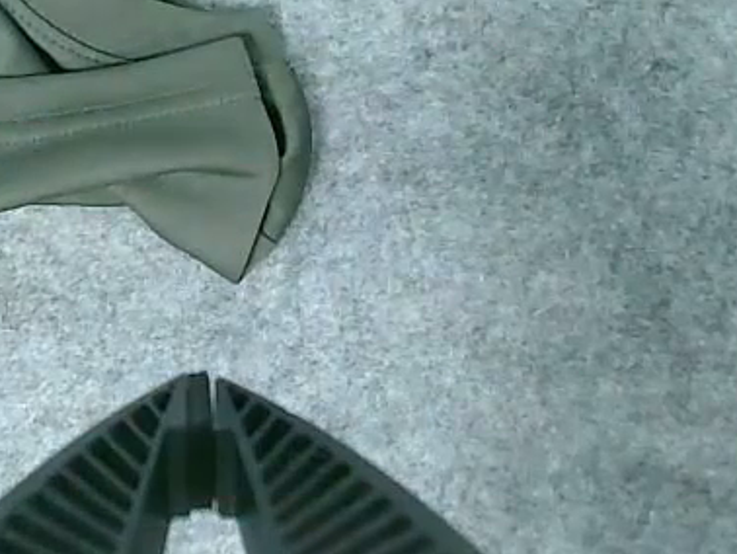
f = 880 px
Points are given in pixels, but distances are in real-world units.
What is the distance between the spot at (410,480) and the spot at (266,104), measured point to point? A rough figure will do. Roughly 0.12 m.
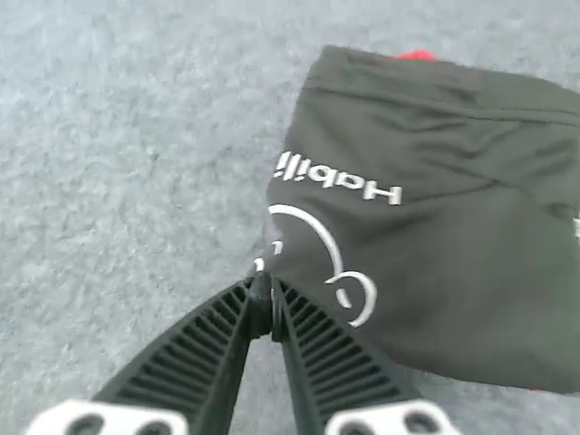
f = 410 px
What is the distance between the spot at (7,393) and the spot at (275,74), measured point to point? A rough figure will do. Roughly 0.28 m.
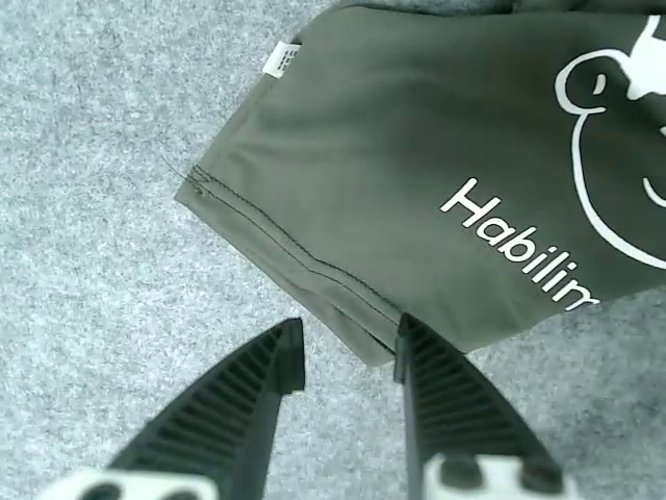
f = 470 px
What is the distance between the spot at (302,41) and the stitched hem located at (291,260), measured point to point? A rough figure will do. Roughly 0.10 m.
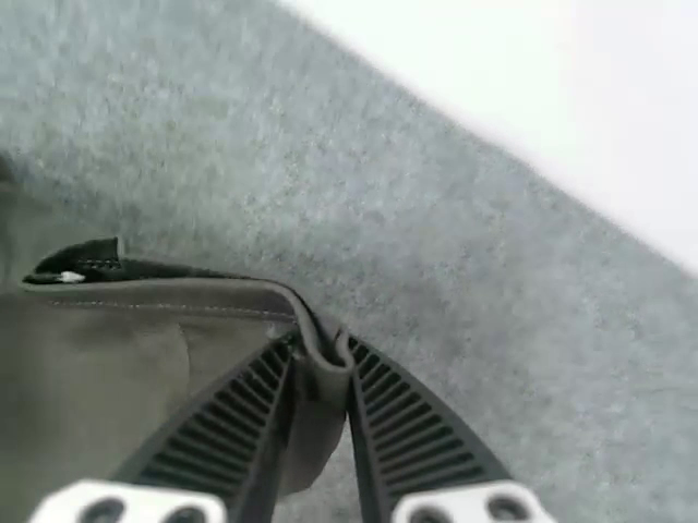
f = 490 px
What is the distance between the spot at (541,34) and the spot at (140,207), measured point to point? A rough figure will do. Roughly 0.24 m.
